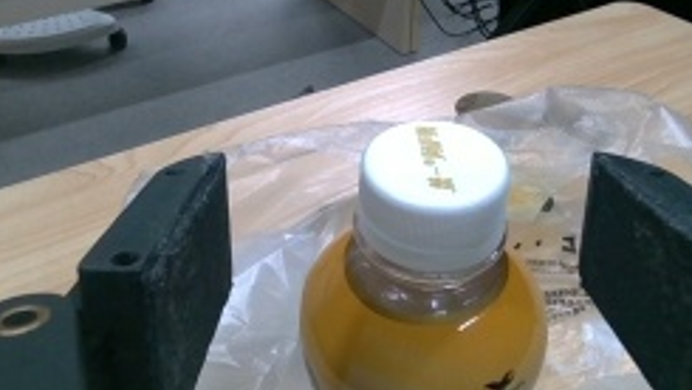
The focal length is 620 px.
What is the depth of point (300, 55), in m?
1.782
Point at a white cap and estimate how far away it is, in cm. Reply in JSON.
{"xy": [430, 224], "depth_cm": 11.3}
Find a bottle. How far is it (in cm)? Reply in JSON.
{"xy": [422, 309], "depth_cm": 12.6}
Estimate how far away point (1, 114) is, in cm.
155.5
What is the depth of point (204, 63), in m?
1.745
